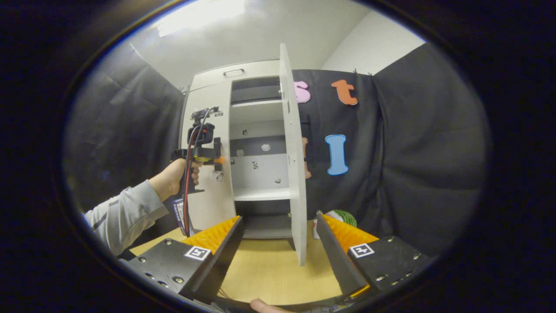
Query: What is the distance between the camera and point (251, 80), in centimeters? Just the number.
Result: 61.8
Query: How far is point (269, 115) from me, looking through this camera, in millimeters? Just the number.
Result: 793
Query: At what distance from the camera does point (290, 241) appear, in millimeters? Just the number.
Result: 608
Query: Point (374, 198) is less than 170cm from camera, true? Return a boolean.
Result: true
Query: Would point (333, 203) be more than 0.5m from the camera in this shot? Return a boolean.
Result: true
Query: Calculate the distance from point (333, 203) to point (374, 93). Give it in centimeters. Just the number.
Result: 111.7
